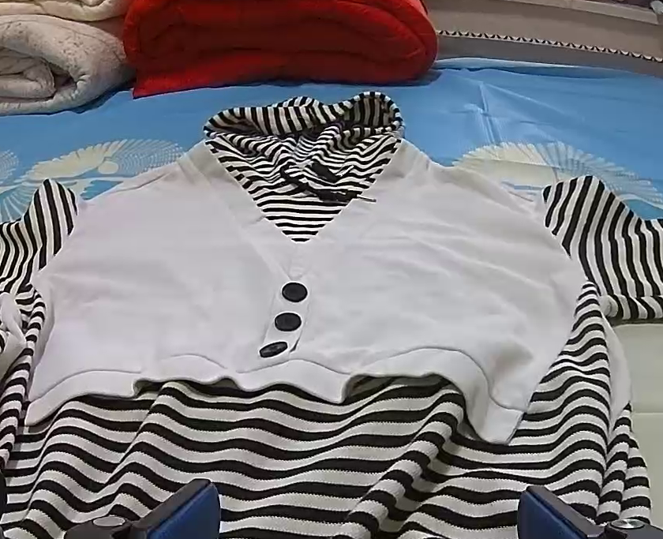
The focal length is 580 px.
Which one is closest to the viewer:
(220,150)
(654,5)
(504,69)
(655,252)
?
(655,252)

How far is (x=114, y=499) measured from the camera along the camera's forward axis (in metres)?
0.291

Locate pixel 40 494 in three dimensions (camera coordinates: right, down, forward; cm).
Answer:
(-16.8, 12.1, 29.0)

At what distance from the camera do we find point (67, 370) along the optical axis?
1.329 feet

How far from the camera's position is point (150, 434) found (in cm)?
33.2

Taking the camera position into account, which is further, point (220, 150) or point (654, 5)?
point (654, 5)

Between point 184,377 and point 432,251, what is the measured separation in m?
0.257

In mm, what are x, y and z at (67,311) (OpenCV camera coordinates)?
(-231, 30, 481)

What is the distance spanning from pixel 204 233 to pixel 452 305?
0.258m

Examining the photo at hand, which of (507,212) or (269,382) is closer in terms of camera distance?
(269,382)

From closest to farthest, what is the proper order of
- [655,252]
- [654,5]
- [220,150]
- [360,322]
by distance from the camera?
1. [360,322]
2. [655,252]
3. [220,150]
4. [654,5]

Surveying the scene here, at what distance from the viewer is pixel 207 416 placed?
35.4 cm

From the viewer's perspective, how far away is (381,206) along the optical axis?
0.610 m

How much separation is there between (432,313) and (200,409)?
0.191 meters

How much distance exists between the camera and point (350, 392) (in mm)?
369

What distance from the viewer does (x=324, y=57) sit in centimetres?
103.1

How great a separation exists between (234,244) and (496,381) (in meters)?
0.285

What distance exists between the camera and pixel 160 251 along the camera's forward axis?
551 millimetres

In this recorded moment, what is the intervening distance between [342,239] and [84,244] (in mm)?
264

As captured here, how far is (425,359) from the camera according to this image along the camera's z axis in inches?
14.19

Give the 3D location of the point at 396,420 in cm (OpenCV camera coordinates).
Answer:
(3.8, 8.8, 33.9)

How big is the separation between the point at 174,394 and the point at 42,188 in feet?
1.280

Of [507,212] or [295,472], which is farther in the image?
[507,212]
